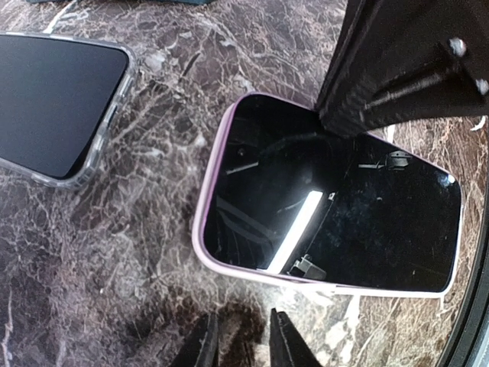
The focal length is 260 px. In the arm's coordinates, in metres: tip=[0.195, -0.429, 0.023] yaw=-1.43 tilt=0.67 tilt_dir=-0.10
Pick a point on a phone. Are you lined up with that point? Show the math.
Phone: at (65, 84)
Spot straight below the gripper: (240, 317)
Offset right in the image ≈ -0.086 m
Offset up in the image ≈ 0.102 m
Image right, in the arm's axes = (cos(yaw), sin(yaw)) = (cos(-1.43), sin(-1.43)) = (0.140, -0.990)
Image up, in the arm's axes = (-sin(yaw), cos(yaw)) = (0.990, 0.140)
Move = offset right × image right + offset up × image up = -0.086 × (0.140, -0.990) + 0.102 × (0.990, 0.140) = (0.089, 0.099) m
Target = tip + move = (0.195, -0.429) + (0.089, 0.099) = (0.284, -0.330) m
Length of the move = √(0.089² + 0.099²) = 0.133 m
Lined up (within 0.02 m)? 0.133 ≥ 0.02, so no
